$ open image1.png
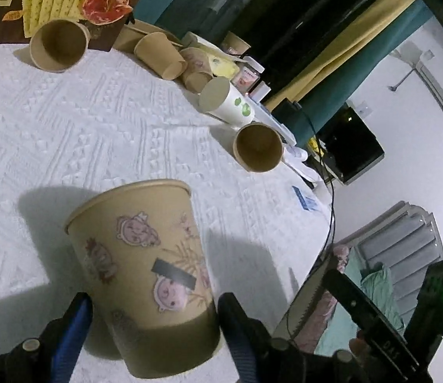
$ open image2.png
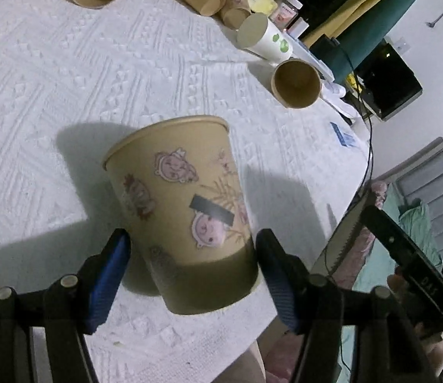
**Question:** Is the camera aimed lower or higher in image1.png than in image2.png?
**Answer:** higher

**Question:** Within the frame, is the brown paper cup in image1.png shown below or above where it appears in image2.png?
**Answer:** below

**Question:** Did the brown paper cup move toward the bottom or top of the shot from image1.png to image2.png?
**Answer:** top

